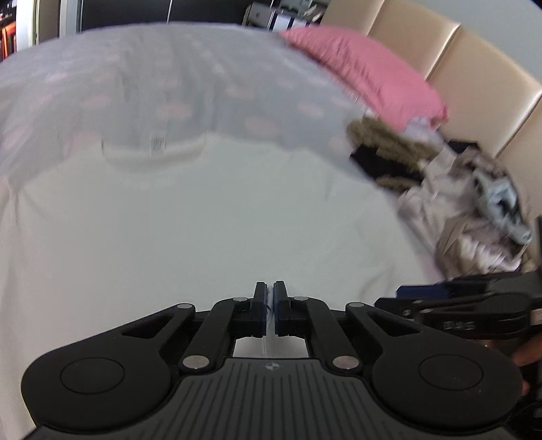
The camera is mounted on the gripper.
which of the bed cover @ (168, 74) and the white T-shirt @ (202, 221) does the camera see from farther away
Reply in plain English.
Probably the bed cover.
What distance separates the pink pillow @ (366, 74) from the camera in centimetres? Reply in plain English.
I'd estimate 76.5 cm.
In this picture, how far from the camera is the point at (259, 199) in centimetres? Reply in plain English.
That's 33.9 cm.
Range to the point at (169, 83) in centimetres? Reply in plain English.
Looks like 49.7 cm.
